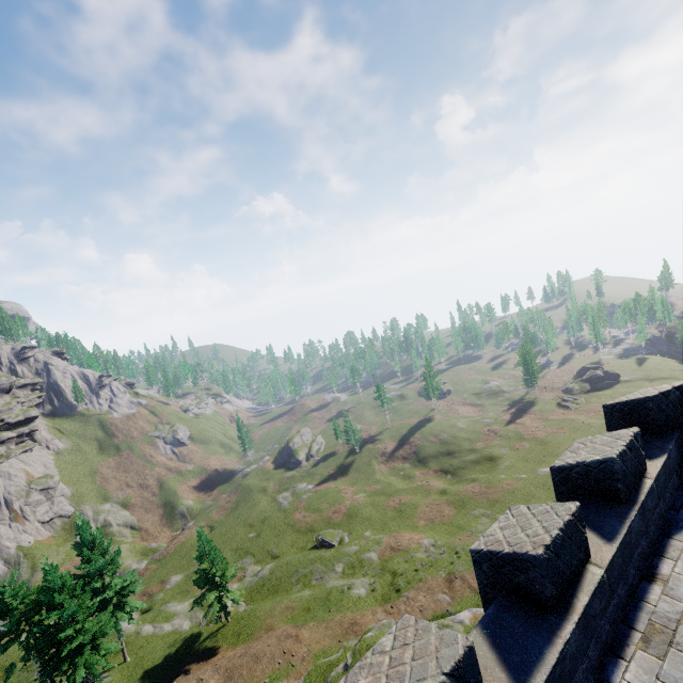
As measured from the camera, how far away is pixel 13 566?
5372 cm

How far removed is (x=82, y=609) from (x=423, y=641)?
3790cm

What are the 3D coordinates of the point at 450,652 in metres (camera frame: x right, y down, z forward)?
(1.18, 3.36, 3.69)

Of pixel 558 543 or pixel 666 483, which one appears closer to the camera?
pixel 558 543

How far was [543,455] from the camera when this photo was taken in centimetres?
5816

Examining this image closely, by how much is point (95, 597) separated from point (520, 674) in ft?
134

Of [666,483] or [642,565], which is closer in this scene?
[642,565]

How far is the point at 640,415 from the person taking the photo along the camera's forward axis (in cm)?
811

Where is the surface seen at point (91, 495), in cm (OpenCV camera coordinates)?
(-5079, 3130, 6931)

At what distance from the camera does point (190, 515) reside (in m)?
70.7

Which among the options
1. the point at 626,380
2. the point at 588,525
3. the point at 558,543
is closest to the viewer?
the point at 558,543

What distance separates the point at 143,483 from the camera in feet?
247

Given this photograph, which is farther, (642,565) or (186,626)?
(186,626)

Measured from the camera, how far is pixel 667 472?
707 centimetres

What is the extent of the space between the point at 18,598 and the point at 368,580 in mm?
29830

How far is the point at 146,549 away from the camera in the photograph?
62812 mm

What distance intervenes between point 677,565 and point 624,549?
1408mm

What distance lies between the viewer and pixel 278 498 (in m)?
68.1

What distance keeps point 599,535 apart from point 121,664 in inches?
1836

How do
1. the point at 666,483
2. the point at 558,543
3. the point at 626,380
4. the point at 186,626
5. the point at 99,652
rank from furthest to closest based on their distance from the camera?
the point at 626,380 > the point at 186,626 > the point at 99,652 > the point at 666,483 > the point at 558,543

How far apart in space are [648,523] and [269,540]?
58.3 meters

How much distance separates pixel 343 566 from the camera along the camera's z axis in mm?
41219

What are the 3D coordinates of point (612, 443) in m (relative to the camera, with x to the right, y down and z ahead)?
(5.29, 1.99, 6.68)
